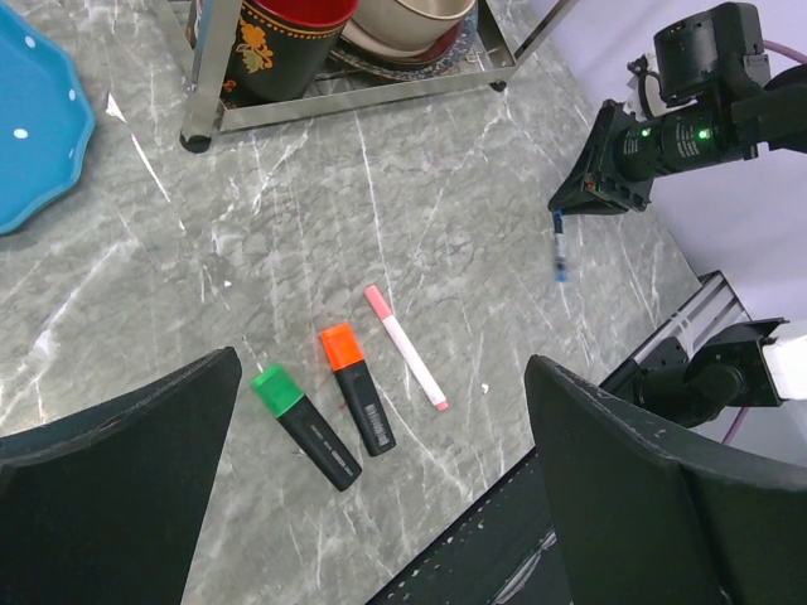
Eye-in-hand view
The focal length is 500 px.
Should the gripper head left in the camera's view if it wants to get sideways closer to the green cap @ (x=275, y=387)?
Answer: yes
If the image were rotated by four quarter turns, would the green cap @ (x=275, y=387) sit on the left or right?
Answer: left
